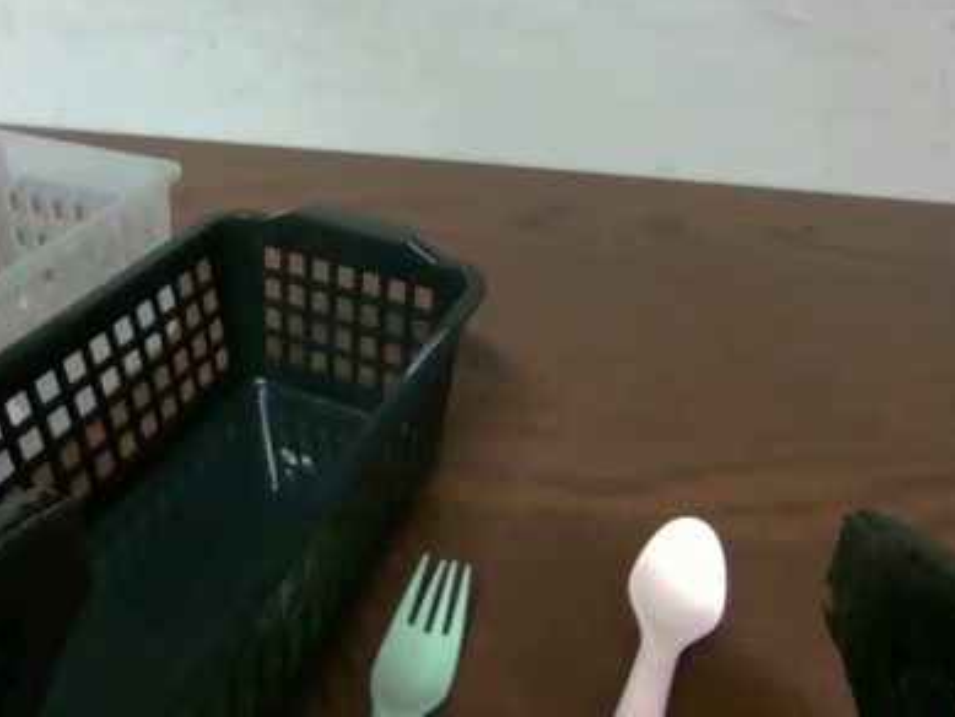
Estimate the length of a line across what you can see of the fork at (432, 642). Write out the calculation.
Real size ≈ 2.5 cm
Endpoints: (389, 632), (461, 650)
Size in the image = sqrt((461 - 389)^2 + (650 - 632)^2) = 74 px
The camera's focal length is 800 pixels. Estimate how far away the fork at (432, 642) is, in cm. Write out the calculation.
Depth = focal length * real size / size in the image = 800 * 2.5 / 74 = 27.0 cm
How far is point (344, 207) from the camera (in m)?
0.544
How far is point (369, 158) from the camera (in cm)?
62.1
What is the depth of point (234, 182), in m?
0.573
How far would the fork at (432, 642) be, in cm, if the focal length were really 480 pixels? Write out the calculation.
Depth = focal length * real size / size in the image = 480 * 2.5 / 74 = 16.2 cm
